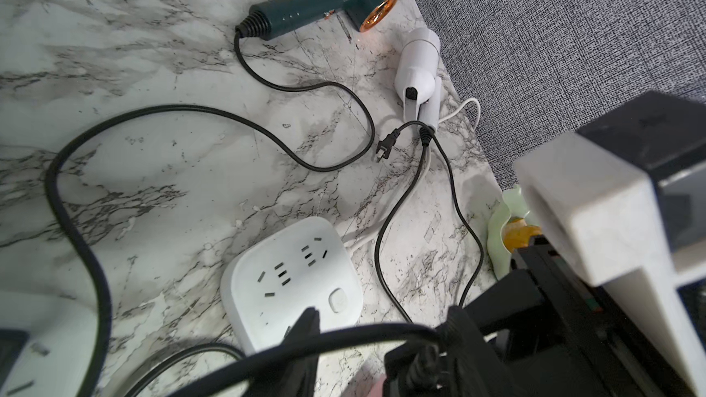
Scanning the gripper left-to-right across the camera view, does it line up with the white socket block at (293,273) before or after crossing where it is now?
before
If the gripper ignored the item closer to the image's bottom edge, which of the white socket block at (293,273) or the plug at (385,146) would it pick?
the plug
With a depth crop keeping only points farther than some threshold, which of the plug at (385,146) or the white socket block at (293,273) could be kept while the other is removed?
the plug
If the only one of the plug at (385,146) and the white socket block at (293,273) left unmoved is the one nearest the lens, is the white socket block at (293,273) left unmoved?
yes
